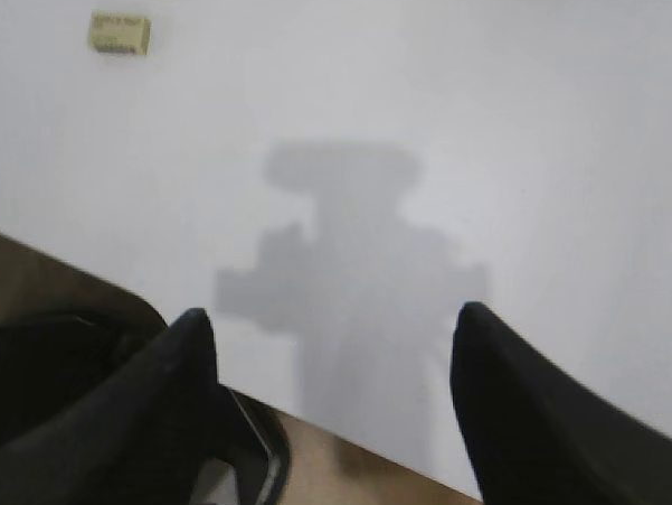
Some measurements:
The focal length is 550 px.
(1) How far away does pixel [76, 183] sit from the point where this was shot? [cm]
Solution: 31.3 cm.
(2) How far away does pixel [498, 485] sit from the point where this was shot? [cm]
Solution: 9.8 cm.
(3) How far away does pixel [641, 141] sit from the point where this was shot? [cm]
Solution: 32.1 cm.
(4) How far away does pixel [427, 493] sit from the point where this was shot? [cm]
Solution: 92.9 cm.
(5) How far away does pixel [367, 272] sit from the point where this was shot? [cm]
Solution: 30.5 cm.
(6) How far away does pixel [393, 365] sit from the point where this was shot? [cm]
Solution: 29.6 cm.
